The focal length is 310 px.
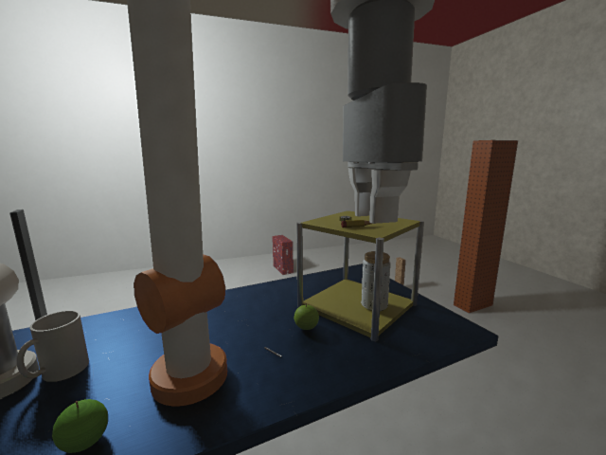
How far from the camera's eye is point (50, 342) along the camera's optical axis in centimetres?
56.8

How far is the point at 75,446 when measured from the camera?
0.43 m

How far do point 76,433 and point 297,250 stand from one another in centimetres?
54.1

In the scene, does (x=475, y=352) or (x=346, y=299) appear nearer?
(x=475, y=352)

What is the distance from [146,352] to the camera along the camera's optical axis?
0.67 metres

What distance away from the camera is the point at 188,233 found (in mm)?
489

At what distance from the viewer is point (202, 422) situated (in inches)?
19.51

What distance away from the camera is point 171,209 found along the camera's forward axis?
1.530 ft

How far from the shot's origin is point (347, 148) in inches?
11.73

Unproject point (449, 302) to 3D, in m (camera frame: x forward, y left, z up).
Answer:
(2.513, -1.197, -0.616)

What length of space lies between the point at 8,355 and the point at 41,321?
0.07 meters

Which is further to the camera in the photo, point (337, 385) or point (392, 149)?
point (337, 385)

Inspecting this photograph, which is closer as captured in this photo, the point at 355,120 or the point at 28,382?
the point at 355,120

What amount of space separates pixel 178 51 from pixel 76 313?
550mm

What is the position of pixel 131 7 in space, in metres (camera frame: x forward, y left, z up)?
(0.399, 0.223, 0.286)

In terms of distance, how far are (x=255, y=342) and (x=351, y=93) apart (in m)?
0.60

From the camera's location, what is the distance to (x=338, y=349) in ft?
2.22
